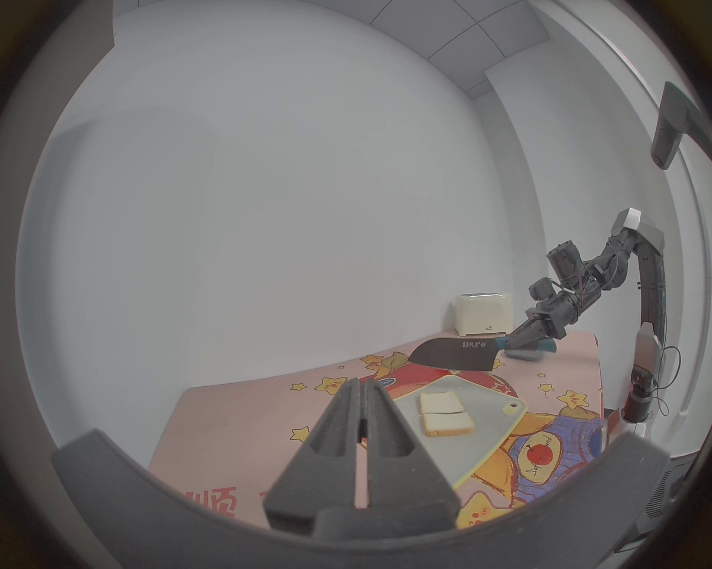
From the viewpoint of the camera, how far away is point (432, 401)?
0.984 feet

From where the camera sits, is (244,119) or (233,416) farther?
(244,119)

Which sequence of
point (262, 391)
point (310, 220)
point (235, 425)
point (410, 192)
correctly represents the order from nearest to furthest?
point (235, 425)
point (262, 391)
point (310, 220)
point (410, 192)

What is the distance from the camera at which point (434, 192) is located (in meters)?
0.804

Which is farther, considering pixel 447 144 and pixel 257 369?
pixel 447 144

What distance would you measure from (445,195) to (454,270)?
377 millimetres

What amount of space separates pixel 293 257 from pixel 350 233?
18.8 cm

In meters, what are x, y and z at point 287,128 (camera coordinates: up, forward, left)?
(0.474, 0.474, 0.208)

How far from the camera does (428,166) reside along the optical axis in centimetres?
79.3

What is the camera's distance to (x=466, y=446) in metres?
0.189

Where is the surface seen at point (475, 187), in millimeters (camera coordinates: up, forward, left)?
(617, 1043, -769)

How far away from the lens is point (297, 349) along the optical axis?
0.483 metres

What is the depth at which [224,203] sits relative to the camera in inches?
15.79

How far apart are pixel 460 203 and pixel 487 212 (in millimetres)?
358

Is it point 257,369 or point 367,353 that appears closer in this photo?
point 257,369

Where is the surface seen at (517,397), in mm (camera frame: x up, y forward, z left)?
(-216, 262, -305)

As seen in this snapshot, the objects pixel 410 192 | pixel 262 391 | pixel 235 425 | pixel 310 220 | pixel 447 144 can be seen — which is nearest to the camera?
pixel 235 425

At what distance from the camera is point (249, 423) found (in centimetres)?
26.1

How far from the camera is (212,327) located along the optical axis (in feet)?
1.253

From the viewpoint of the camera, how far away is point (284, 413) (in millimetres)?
299

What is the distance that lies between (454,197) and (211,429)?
122.4 cm

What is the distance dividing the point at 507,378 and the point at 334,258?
0.536 meters

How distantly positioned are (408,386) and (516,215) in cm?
161.2
